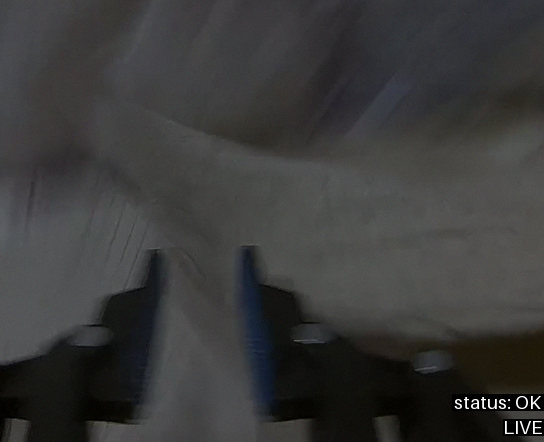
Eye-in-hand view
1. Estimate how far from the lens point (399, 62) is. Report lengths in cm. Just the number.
24.8
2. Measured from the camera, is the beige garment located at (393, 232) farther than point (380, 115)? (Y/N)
N
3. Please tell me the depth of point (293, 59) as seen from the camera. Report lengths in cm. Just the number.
26.2
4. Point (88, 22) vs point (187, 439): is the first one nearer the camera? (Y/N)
N
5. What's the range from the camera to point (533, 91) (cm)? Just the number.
23.2
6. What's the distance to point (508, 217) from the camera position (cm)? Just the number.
21.3
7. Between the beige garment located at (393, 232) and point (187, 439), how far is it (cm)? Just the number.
16.8
